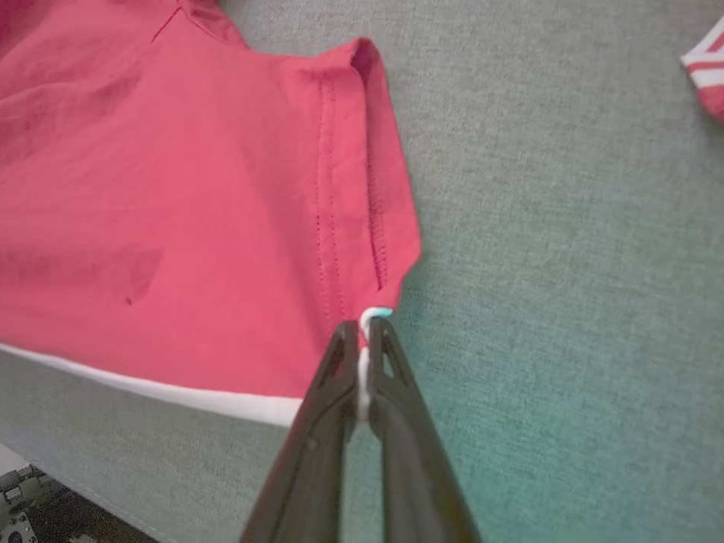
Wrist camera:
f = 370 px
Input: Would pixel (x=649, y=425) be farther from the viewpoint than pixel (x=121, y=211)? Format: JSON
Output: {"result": false}
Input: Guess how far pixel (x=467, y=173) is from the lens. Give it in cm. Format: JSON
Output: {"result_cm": 14.4}
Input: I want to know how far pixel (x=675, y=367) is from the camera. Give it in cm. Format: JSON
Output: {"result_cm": 11.5}
